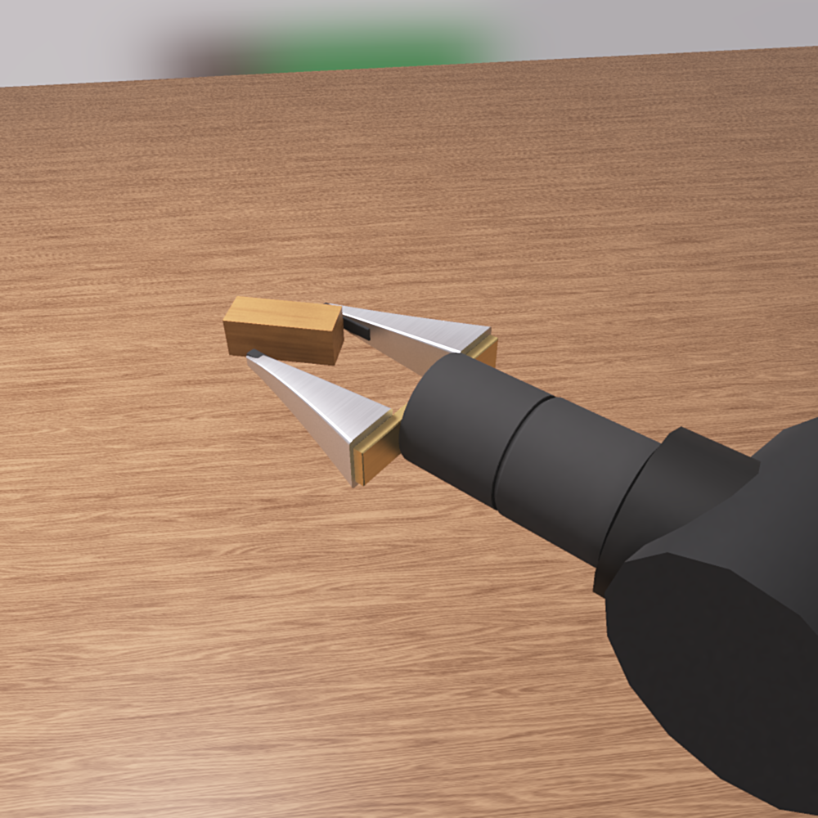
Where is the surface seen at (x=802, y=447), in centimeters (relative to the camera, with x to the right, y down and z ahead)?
(15.5, 1.5, 30.3)

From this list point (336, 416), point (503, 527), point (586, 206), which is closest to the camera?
point (336, 416)

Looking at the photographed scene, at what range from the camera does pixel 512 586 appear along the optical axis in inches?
56.22

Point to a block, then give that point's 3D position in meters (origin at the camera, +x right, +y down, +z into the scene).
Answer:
[285,330], at (-0.067, -0.043, 0.416)

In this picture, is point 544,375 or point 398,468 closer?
point 398,468

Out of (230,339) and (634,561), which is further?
(230,339)

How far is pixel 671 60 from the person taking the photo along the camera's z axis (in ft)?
13.614

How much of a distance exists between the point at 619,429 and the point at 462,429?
0.221 feet

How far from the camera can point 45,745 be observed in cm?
120.9

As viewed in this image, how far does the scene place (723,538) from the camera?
26.3 centimetres

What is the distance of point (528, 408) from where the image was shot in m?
0.338

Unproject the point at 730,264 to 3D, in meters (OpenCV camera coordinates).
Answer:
(0.986, -0.442, 2.365)

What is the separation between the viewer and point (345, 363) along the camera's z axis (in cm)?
200.5

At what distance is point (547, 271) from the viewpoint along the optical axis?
2.364 meters

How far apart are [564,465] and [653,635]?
74mm

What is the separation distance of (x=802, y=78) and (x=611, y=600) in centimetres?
436.5

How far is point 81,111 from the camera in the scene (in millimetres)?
3730

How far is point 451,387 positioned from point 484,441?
0.101 ft
